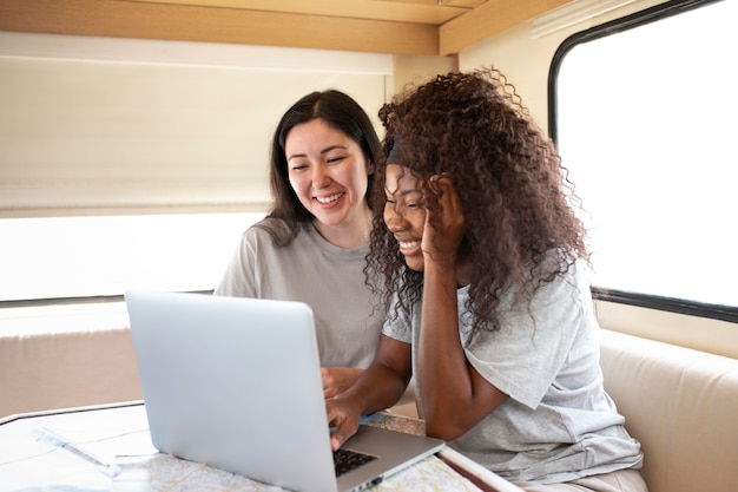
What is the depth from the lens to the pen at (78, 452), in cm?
144.6
